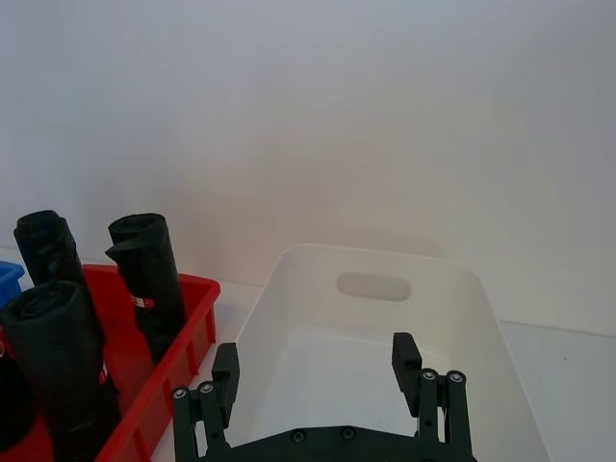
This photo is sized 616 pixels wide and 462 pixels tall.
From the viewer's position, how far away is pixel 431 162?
1.308 feet

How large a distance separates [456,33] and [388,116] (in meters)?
0.094

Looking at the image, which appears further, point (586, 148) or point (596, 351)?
point (596, 351)

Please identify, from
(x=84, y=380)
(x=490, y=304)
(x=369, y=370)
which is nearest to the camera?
(x=84, y=380)

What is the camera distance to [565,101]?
1.139 ft

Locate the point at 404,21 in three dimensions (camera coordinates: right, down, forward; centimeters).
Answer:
(9.0, -19.2, 34.5)

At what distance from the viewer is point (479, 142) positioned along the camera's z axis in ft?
1.246

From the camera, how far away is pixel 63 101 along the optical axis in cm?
45.6

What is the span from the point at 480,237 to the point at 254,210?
0.879 feet

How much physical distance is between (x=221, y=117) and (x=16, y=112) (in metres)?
0.278

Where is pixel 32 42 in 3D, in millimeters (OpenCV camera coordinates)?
(-313, -216, 430)

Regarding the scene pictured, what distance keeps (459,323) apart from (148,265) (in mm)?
297

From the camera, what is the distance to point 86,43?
0.417 m

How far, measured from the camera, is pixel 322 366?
0.391 m

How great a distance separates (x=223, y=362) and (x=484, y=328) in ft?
0.799

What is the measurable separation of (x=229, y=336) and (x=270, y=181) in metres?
0.188

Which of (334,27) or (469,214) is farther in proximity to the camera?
(469,214)

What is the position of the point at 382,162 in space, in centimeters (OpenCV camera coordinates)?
(8.2, -7.5, 41.0)

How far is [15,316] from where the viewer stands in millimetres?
228

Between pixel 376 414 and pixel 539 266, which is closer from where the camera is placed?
pixel 376 414

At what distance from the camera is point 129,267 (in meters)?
0.325

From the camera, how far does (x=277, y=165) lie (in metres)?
0.437

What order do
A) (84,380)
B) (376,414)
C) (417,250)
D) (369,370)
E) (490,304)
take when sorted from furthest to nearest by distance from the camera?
(417,250)
(369,370)
(376,414)
(490,304)
(84,380)
